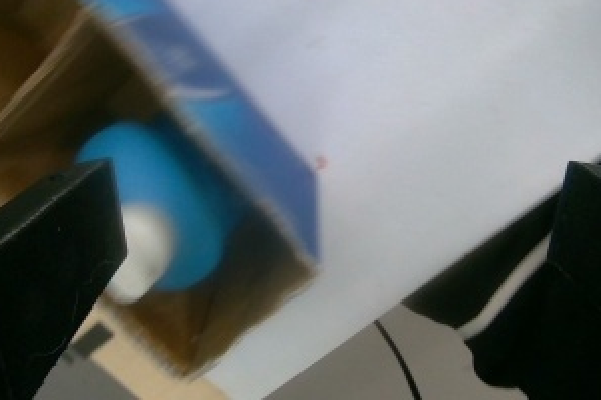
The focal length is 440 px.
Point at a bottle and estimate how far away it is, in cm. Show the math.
Location: (179, 202)
Edge pixels: (149, 124), (184, 289)
Span in the image = sqrt((184 - 149)^2 + (289 - 124)^2) = 169 px
Real span: about 8.0 cm
Distance from the camera = focal length * real span / span in the image = 440 * 8.0 / 169 = 20.8 cm
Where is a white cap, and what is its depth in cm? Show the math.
Location: (147, 228)
Edge pixels: (134, 301), (150, 208)
Span in the image = sqrt((150 - 134)^2 + (301 - 208)^2) = 94 px
Real span: about 3.6 cm
Distance from the camera = focal length * real span / span in the image = 440 * 3.6 / 94 = 16.9 cm
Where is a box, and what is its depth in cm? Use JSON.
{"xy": [21, 55], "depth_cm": 29.4}
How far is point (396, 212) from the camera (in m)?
0.369
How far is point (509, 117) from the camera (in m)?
0.347
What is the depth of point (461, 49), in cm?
33.4
